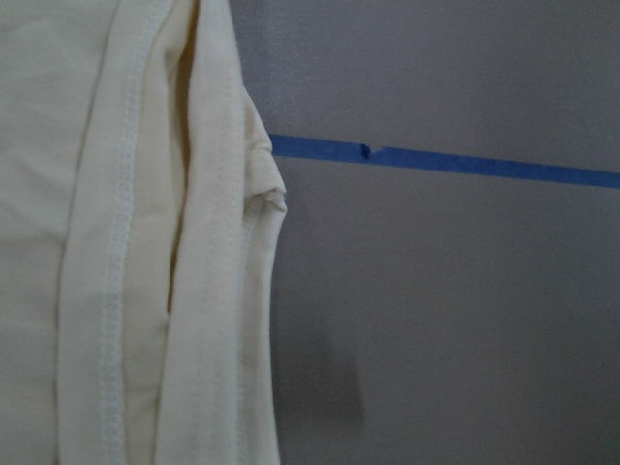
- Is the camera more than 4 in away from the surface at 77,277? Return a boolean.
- True
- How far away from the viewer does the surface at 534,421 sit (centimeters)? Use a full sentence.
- The distance between the lens and the surface at 534,421 is 21.9 cm.
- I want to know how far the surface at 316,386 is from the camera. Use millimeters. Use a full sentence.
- The camera sees the surface at 316,386 at a depth of 180 mm.
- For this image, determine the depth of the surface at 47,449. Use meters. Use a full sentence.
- The surface at 47,449 appears at a camera distance of 0.138 m.
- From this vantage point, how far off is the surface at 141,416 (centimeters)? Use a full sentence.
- From the lens, the surface at 141,416 is about 15.0 cm away.
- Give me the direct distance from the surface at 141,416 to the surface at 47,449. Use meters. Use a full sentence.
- In the real scene, the surface at 141,416 and the surface at 47,449 are separated by 0.028 m, point to point.
